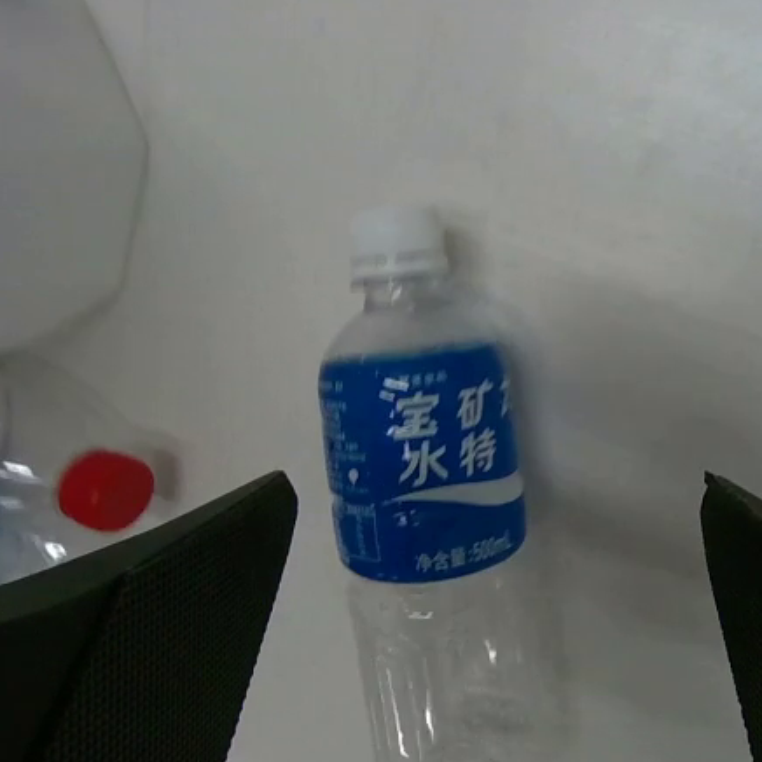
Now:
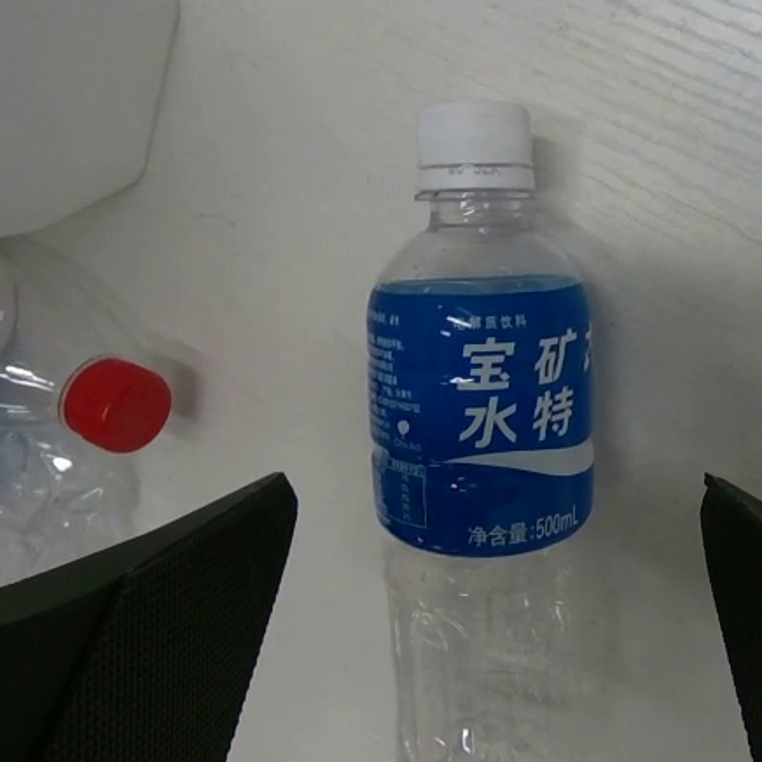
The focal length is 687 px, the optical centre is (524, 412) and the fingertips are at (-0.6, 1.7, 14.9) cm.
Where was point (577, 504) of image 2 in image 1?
[510, 529]
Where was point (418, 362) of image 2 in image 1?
[362, 420]
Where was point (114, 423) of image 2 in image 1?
[103, 506]
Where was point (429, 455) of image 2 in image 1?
[376, 496]
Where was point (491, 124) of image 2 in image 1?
[408, 222]
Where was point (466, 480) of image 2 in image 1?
[408, 512]
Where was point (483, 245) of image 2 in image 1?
[410, 320]
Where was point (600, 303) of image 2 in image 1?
[514, 359]
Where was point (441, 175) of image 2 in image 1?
[369, 267]
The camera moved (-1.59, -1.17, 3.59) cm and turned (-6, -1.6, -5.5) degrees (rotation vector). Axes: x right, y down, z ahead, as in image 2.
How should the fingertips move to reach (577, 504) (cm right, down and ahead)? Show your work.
Match in image 1: (510, 529)
Lens distortion: small
Without the rotation = (510, 529) rotated by (6, 1.6, 5.5) degrees = (522, 455)
Shift in x = 522 - 577 = -55 px
Pixels from centre = 522 - 524 = -2 px
Depth = (focal length × move right - pixels from centre × move ahead) / shift = (687 × (-1.59) - (-2) × 3.59) / (-55) = (-1092.33 - (-7.18)) / (-55) = -1085.15 / (-55) = 19.7 cm
Right of the camera = (x - centre x) × depth / focal length = (577 - 524) × 19.7 / 687 = 1.5 cm
Down from the camera = (y - centre y) × depth / focal length = (504 - 412) × 19.7 / 687 = 2.6 cm
Offset = (right, down, depth) - fingertips = (1.5, 2.6, 19.7) - (-0.6, 1.7, 14.9) = (2.1, 0.9, 4.8) cm
Between the fingers? no
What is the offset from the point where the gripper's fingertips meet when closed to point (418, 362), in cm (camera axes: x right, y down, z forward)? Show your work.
Match in image 1: (362, 420)
Lens distortion: small
Without the rotation = (362, 420) rotated by (6, 1.6, 5.5) degrees = (385, 333)
Shift in x = 385 - 418 = -33 px
Pixels from centre = 385 - 524 = -139 px
Depth = (focal length × move right - pixels from centre × move ahead) / shift = (687 × (-1.59) - (-139) × 3.59) / (-33) = (-1092.33 - (-499.01)) / (-33) = -593.32 / (-33) = 18.0 cm
Right of the camera = (x - centre x) × depth / focal length = (418 - 524) × 18.0 / 687 = -2.8 cm
Down from the camera = (y - centre y) × depth / focal length = (362 - 412) × 18.0 / 687 = -1.3 cm
Offset = (right, down, depth) - fingertips = (-2.8, -1.3, 18.0) - (-0.6, 1.7, 14.9) = (-2.2, -3.0, 3.1) cm
Between the fingers? no
